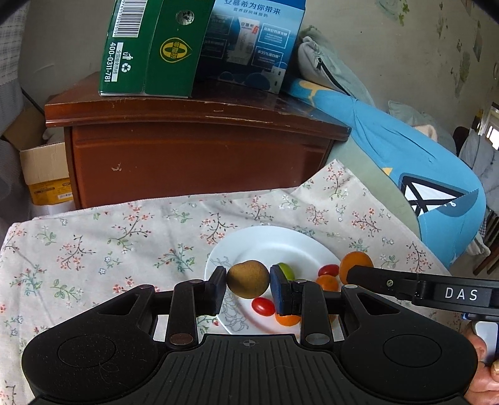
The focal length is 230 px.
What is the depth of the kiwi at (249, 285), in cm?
14.5
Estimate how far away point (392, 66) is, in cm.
78.7
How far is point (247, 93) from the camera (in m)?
0.388
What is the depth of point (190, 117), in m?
0.260
